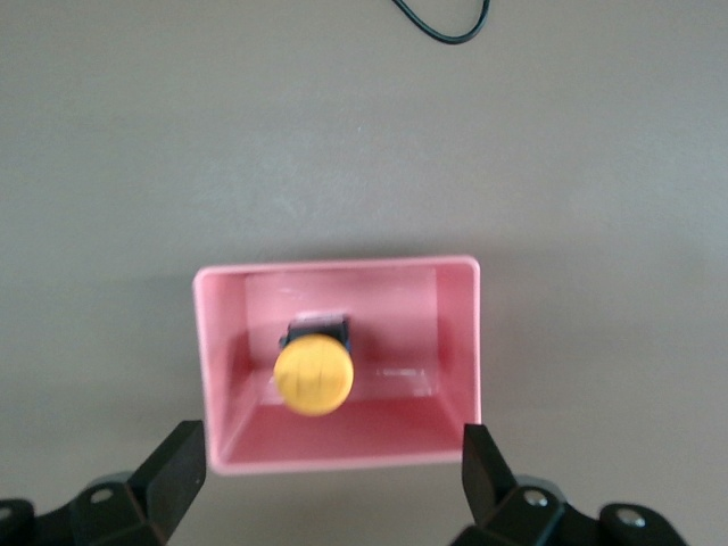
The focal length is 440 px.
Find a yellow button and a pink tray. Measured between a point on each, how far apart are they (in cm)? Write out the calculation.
Yellow button: pixel (314, 370), depth ~ 21.5 cm
Pink tray: pixel (411, 307), depth ~ 29.6 cm
Gap in the image plane ~ 6.1 cm
Depth gap = 29.6 - 21.5 = 8.1 cm
Straight-line distance = sqrt(gap in the image plane**2 + depth gap**2) = sqrt(6.1**2 + 8.1**2) = 10.1 cm
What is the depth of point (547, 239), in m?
0.30
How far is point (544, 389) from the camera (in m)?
0.31
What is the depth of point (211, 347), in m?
0.23
